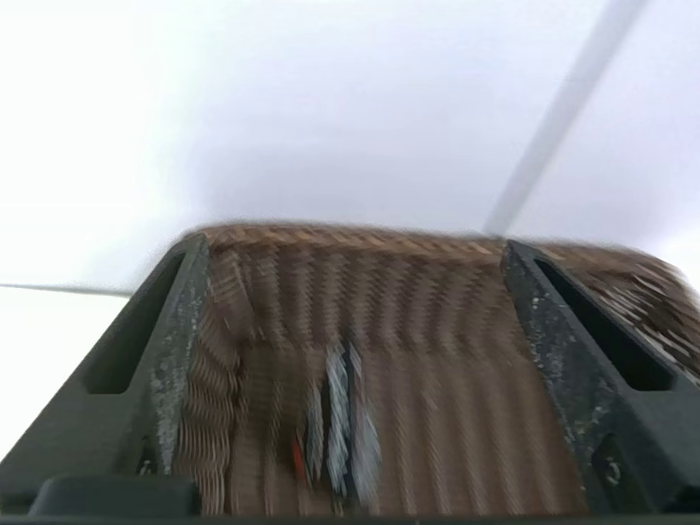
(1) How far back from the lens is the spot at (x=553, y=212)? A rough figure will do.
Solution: 28 cm
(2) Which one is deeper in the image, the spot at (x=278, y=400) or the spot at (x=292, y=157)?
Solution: the spot at (x=278, y=400)
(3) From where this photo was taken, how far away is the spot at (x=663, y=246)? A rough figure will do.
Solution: 30 cm
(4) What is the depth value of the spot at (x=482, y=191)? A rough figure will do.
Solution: 26 cm
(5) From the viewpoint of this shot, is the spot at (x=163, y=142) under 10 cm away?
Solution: no
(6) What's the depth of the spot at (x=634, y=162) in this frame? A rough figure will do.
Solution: 25 cm
